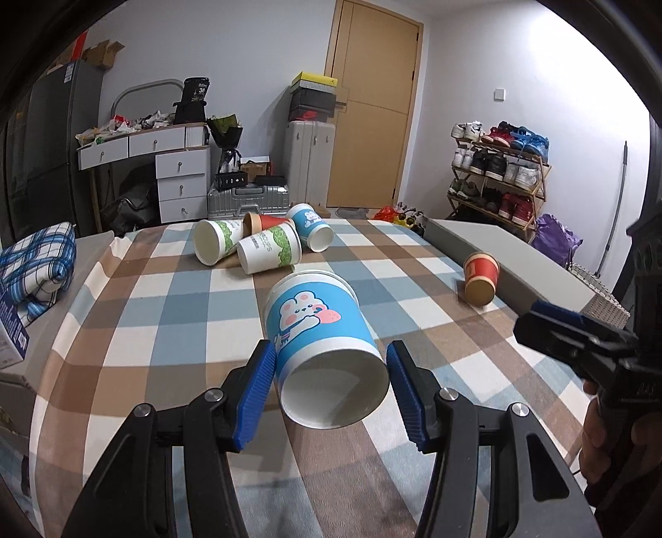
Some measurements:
How far is pixel (381, 181) from me, looking through this camera? Approx. 7.4 feet.
What's the 3D distance pixel (222, 135) to pixel (126, 200)? Approx. 2.5 feet.
Give me the range from the camera to pixel (519, 283). Approx. 1.2 feet.
